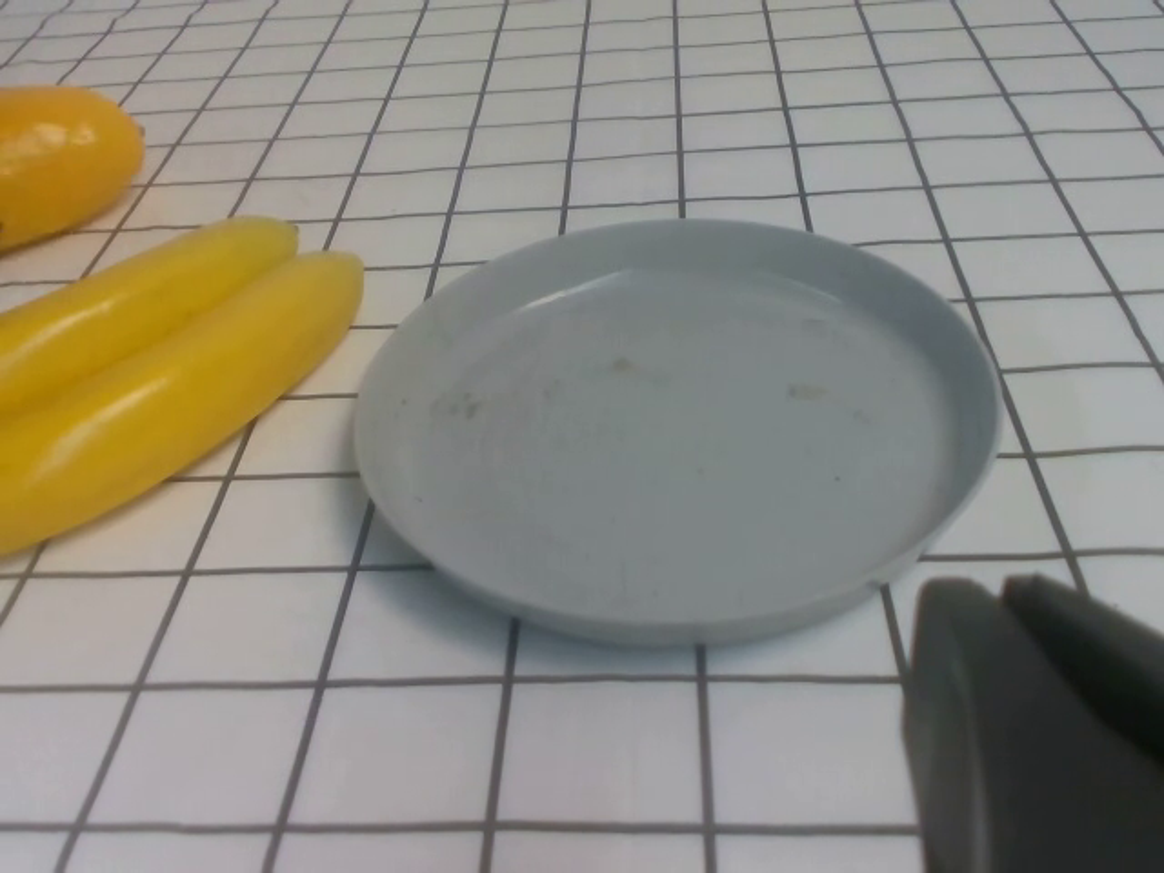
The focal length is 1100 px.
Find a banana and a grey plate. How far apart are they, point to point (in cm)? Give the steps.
Banana: at (91, 450), depth: about 32.3 cm
Grey plate: at (657, 431), depth: about 34.9 cm
Difference in the image plane: about 16.7 cm
Depth difference = 34.9 - 32.3 = 2.6 cm
Total distance = sqrt(difference in the image plane^2 + depth difference^2) = sqrt(16.7^2 + 2.6^2) = 16.9 cm
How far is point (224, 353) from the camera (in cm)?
35.4
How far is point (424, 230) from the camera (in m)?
0.46
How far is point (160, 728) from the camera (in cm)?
28.5
